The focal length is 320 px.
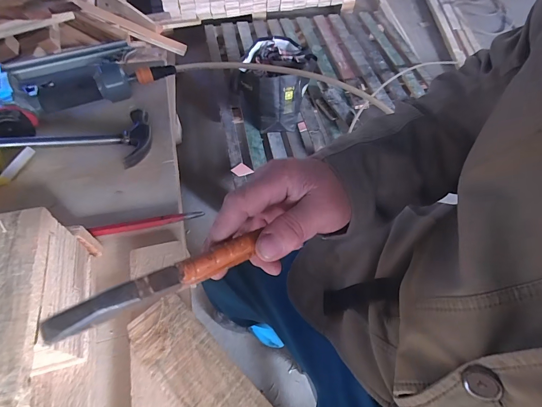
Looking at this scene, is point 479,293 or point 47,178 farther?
point 47,178

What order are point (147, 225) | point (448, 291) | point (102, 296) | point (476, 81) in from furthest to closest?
point (147, 225)
point (476, 81)
point (448, 291)
point (102, 296)

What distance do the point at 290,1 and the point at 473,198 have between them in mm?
1716

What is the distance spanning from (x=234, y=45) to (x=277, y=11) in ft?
1.138

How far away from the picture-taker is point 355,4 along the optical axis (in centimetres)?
170.0

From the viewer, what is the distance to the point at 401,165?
0.281m

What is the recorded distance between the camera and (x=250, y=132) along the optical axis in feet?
3.990

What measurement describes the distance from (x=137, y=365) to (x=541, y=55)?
41.5cm

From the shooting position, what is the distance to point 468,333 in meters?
0.191

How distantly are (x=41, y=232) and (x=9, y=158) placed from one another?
250mm

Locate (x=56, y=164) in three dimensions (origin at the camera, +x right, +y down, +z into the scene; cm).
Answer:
(-30.1, -5.4, 47.3)

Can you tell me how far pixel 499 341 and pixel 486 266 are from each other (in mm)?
44

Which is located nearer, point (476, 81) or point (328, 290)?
point (476, 81)

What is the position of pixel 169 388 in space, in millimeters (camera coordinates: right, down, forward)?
(-93, 171, 305)

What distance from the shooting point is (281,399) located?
0.862 meters

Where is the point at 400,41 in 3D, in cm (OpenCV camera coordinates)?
(64.4, -80.5, 156.5)

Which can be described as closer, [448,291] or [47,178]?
[448,291]

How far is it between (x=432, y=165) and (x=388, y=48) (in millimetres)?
1422

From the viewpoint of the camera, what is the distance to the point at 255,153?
114.9cm

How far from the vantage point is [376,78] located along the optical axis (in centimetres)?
138.9

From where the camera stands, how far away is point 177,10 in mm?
1530

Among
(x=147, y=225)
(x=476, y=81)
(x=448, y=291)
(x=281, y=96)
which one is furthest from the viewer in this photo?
(x=281, y=96)

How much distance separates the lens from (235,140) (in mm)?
1208
